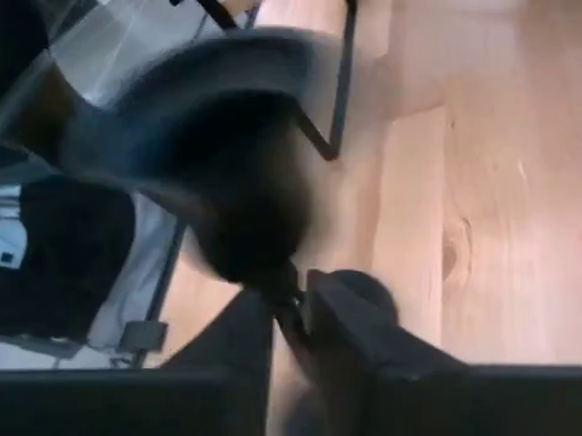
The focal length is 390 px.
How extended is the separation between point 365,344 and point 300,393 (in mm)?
189

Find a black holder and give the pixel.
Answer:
(234, 158)

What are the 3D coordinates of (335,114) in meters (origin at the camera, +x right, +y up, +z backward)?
(0.037, 0.089, -0.341)

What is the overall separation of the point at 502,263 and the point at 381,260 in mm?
66

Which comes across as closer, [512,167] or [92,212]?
[512,167]

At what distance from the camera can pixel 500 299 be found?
20.4 centimetres

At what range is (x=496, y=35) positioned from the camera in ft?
0.936

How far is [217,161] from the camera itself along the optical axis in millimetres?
85

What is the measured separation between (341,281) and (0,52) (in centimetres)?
70.1

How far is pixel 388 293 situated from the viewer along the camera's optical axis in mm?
235

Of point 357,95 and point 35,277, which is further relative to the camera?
point 35,277

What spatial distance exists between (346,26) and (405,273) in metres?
0.273

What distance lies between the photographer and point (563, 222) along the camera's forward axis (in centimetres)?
20.6

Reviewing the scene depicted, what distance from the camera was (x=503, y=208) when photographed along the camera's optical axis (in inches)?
8.84

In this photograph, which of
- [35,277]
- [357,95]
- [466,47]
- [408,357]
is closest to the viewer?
[408,357]

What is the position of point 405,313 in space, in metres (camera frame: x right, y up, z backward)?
(0.064, -0.054, -0.226)

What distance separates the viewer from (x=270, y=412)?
240 millimetres

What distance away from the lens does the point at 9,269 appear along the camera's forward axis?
661mm
